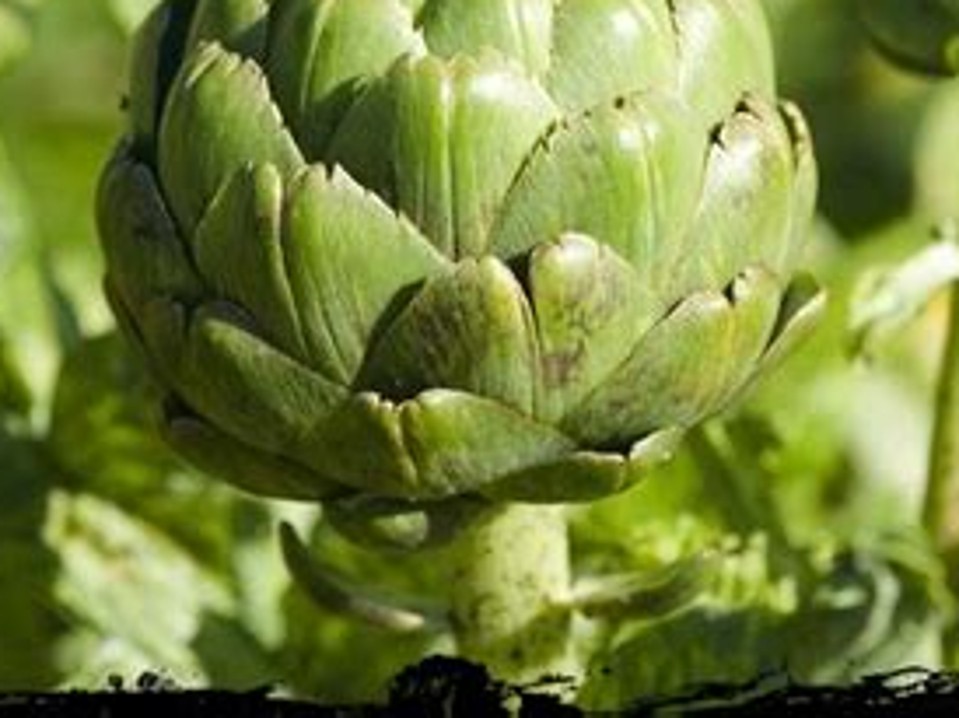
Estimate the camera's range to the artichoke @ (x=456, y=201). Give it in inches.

30.9

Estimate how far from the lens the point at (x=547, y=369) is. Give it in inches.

31.1

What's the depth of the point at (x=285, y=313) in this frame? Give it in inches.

31.2

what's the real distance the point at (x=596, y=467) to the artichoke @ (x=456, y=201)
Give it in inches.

2.0

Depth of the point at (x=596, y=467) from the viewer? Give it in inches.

31.5

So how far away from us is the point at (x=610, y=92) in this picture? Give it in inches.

31.1

